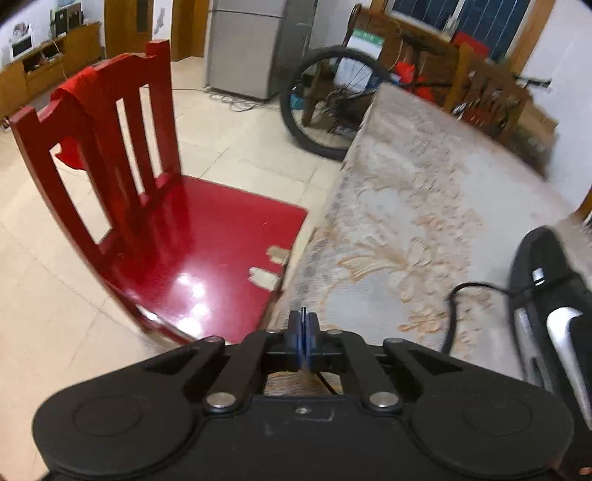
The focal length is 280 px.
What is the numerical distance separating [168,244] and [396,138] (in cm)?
49.2

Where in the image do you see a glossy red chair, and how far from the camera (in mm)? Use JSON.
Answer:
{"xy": [147, 221], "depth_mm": 562}

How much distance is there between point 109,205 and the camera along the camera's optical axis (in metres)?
0.439

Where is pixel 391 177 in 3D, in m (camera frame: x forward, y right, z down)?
(0.291, 0.099, -0.085)

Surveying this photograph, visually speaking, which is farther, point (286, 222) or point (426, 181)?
point (286, 222)

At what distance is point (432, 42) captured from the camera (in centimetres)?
139.0

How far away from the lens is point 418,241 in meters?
0.241

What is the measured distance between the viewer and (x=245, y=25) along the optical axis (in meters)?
1.265

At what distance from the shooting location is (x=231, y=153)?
4.526 feet

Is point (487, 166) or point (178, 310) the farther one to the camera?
point (178, 310)

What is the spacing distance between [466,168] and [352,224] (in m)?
0.269

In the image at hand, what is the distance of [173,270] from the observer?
521 millimetres

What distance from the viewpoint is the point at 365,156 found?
0.994 ft

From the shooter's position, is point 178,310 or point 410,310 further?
point 178,310

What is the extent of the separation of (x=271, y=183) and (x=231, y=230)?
75.4 centimetres

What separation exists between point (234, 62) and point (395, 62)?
44.56 inches

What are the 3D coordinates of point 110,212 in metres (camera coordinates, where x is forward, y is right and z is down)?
(0.449, -0.385, -0.081)

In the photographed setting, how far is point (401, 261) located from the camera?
8.80 inches

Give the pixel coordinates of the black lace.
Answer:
(453, 318)

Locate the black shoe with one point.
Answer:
(547,307)
